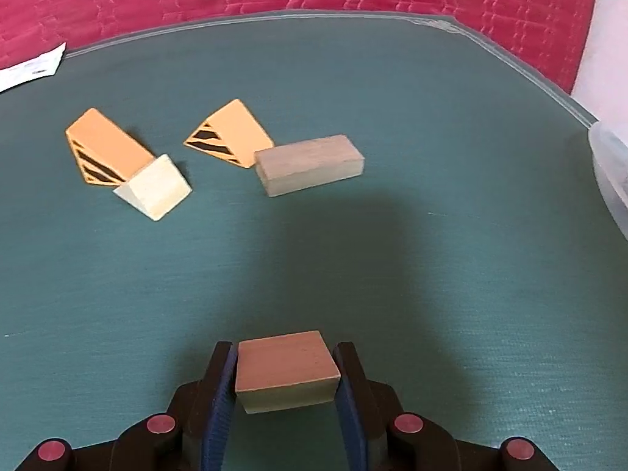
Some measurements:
Q: If you cut out the cream wedge and the grey-brown rectangular block at x=310, y=165 and pasted them in a row reversing their left-to-right order, which would be leftmost, the grey-brown rectangular block at x=310, y=165 or the cream wedge?
A: the grey-brown rectangular block
Q: To move the cream wedge toward the frame edge it is already nearest, should the wrist yaw left or right?
A: right
Q: With equal real widths, which would appear wider in the image: the cream wedge or the reddish-brown wooden block at x=286, y=365?
A: the reddish-brown wooden block
Q: If a background remover erased everything farther away than the nearer of the reddish-brown wooden block at x=286, y=365 and the cream wedge, would the reddish-brown wooden block at x=286, y=365 be erased?
A: no
Q: Measuring in pixels up from the bottom edge of the photo, is the reddish-brown wooden block at x=286, y=365 at a greater height than the cream wedge?
A: no
Q: Trimming the image upward from its lower edge, which of the cream wedge or the reddish-brown wooden block at x=286, y=365 is the first to be trimmed off?
A: the reddish-brown wooden block
